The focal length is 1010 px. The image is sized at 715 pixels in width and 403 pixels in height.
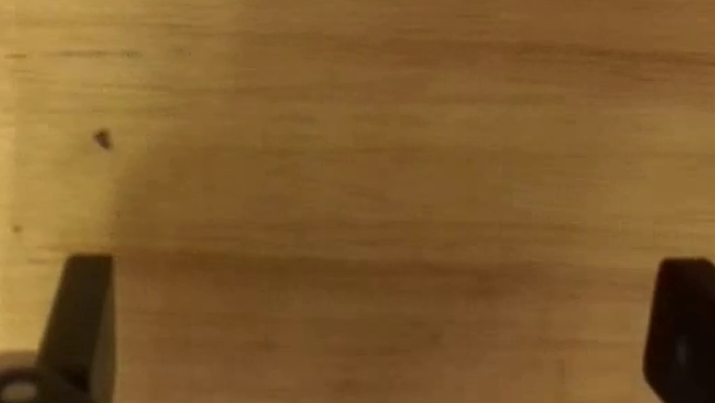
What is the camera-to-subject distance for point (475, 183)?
0.753ft

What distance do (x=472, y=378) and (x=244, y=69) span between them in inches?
3.44

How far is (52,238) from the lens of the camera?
0.219 meters

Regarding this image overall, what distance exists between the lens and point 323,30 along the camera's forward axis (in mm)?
218

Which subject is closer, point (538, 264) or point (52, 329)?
point (52, 329)

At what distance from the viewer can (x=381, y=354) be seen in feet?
0.769

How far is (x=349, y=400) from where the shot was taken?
23.6 cm

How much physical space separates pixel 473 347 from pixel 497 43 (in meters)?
0.068

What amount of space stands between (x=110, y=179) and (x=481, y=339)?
0.299ft

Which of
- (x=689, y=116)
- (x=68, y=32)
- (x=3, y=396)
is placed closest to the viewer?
(x=3, y=396)

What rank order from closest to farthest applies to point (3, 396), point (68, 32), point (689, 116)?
1. point (3, 396)
2. point (68, 32)
3. point (689, 116)

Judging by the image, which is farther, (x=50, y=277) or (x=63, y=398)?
(x=50, y=277)

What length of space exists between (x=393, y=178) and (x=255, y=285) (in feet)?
0.128

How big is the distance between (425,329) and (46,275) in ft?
0.284

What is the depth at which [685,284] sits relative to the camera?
0.158 metres

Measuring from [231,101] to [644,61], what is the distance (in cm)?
8.9

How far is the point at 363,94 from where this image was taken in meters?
0.222

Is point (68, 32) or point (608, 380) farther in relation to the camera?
point (608, 380)

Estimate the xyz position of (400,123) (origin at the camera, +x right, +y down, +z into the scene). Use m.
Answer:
(0.009, -0.017, 0.225)

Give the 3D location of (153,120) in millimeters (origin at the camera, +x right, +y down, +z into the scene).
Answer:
(-45, -18, 217)

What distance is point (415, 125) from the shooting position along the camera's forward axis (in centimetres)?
22.5

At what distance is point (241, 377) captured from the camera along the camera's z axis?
0.231 metres

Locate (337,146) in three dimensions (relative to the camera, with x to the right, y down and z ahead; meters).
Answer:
(-0.005, -0.012, 0.224)
